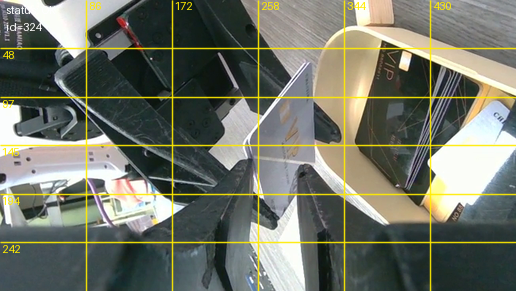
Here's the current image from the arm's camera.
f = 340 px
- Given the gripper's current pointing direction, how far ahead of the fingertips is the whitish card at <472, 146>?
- ~0.9 inches
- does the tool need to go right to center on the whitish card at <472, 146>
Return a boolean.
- true
